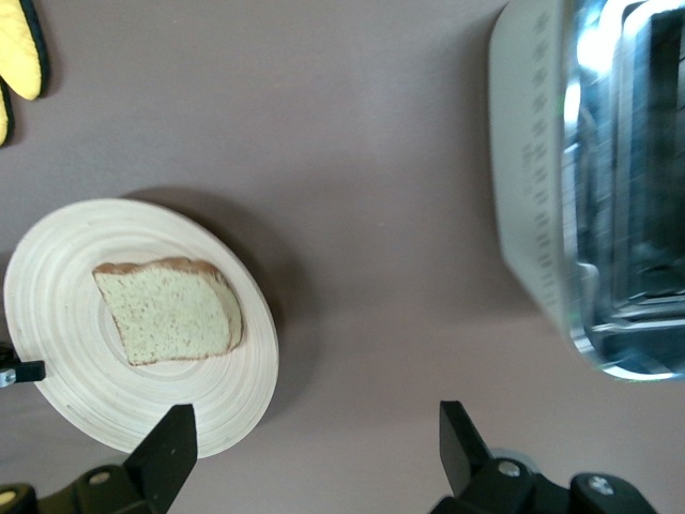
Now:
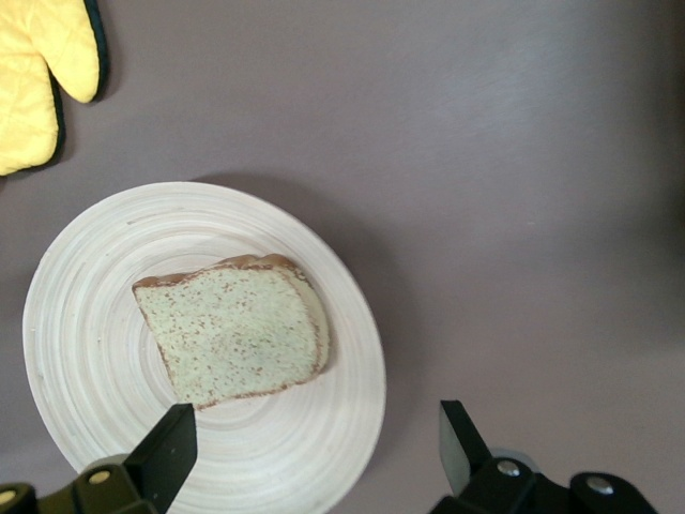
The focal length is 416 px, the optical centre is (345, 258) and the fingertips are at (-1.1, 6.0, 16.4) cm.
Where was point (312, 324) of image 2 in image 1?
[226, 316]
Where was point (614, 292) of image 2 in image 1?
[442, 279]
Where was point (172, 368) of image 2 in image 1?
[124, 334]
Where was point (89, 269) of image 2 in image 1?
[58, 253]
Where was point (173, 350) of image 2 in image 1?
[124, 321]
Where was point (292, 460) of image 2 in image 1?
[213, 407]
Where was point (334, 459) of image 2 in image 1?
[241, 410]
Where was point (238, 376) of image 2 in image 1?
[173, 344]
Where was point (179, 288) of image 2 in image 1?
[128, 277]
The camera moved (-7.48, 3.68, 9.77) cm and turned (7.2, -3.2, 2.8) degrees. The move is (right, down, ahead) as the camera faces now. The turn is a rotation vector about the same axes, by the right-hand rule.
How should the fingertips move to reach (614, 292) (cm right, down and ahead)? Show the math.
In image 1: (442, 279)
Lens distortion: small
Corrected for the turn = (442, 279) rotated by (-7.2, 3.2, -2.8) degrees = (471, 327)
Disparity in x = 471 - 614 = -143 px
Pixels from centre = 471 - 345 = 126 px
Depth = (focal length * move right - pixels from centre * move ahead) / disparity = (416 * (-7.48) - 126 * 9.77) / (-143) = (-3111.68 - 1231.02) / (-143) = -4342.7 / (-143) = 30.4 cm
Right of the camera ~ 20.0 cm
Down from the camera ~ 2.5 cm
From the fingertips = (right, down, depth) - fingertips = (20.0, 2.5, 30.4) - (-1.1, 6.0, 16.4) = (21.1, -3.5, 14.0) cm
Between the fingers? no
